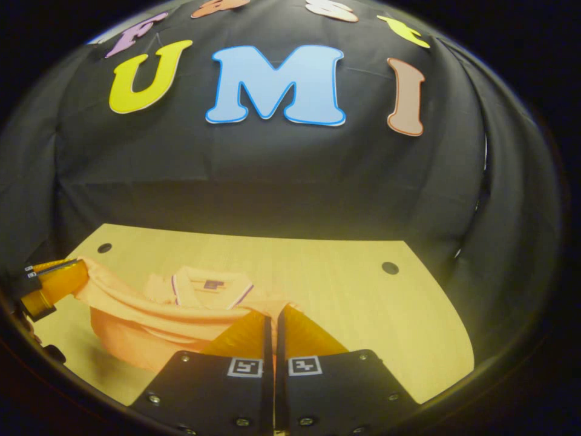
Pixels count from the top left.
> Figure out whether the spot at pixel (381, 325) or the spot at pixel (242, 272) is nearer the camera.
The spot at pixel (381, 325) is in front.
> Find the difference in distance from the camera, the spot at pixel (367, 253) versus the spot at pixel (159, 267). [mm]
Just about 139 mm.
> If I'm looking through this camera, how far away is the spot at pixel (344, 101), in mm?
The spot at pixel (344, 101) sits about 396 mm away.
